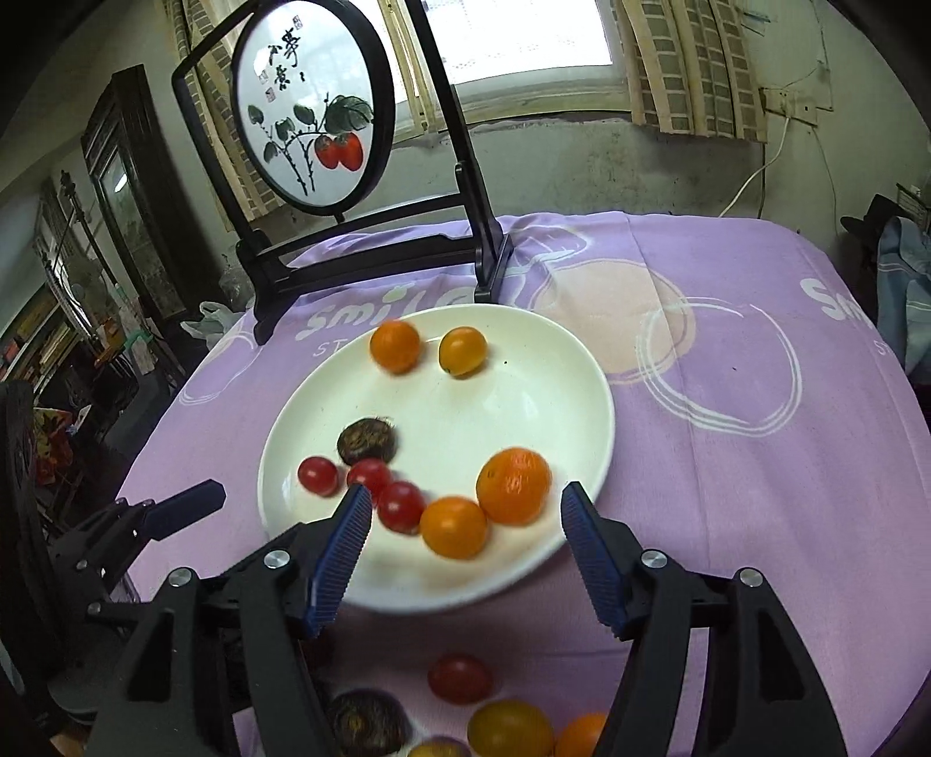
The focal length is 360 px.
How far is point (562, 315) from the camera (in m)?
0.31
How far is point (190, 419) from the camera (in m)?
0.37
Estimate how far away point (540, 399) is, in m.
0.26
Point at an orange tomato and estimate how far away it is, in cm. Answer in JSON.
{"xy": [454, 524], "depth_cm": 17.5}
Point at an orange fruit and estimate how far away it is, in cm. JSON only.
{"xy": [512, 487], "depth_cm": 18.0}
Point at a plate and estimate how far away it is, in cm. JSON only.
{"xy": [541, 392], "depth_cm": 25.9}
